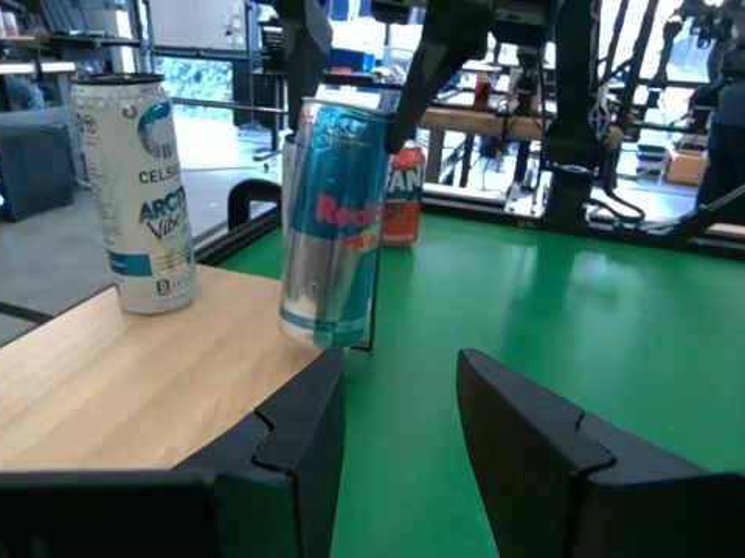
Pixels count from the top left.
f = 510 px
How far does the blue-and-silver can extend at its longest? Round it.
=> 14 cm
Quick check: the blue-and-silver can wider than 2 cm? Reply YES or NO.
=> YES
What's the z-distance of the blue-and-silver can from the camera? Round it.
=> 27 cm
